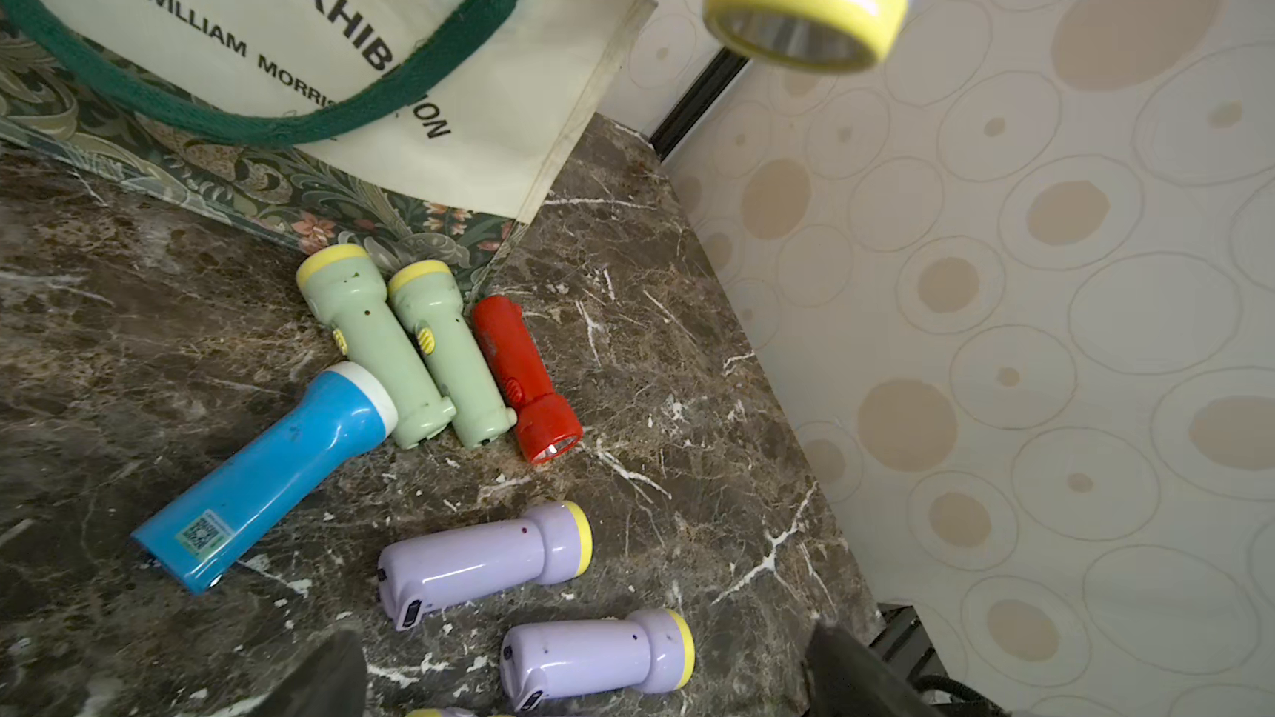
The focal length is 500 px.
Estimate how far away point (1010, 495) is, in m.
0.533
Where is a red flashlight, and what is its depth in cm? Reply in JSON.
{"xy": [548, 427], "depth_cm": 33.9}
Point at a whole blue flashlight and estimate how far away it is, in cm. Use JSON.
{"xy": [341, 421], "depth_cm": 25.6}
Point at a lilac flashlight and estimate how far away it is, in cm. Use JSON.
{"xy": [454, 567], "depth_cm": 26.2}
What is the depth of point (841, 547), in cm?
56.5
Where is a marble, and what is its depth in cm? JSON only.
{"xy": [98, 335], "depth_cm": 24.7}
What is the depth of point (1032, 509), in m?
0.519
